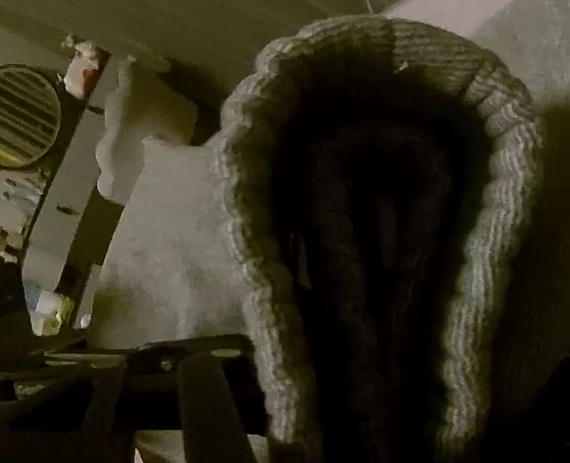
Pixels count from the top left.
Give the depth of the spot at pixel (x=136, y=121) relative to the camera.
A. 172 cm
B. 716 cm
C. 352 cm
A
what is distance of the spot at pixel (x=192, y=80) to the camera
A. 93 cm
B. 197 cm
B
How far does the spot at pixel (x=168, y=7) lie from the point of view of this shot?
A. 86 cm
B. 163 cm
B
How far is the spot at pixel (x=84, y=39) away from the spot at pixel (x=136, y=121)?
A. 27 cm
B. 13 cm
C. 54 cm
C
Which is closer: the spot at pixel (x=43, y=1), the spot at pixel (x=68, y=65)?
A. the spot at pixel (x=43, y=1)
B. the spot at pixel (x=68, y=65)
A
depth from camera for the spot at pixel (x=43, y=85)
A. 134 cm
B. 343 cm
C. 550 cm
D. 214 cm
D
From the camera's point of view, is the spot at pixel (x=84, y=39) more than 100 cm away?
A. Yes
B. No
A
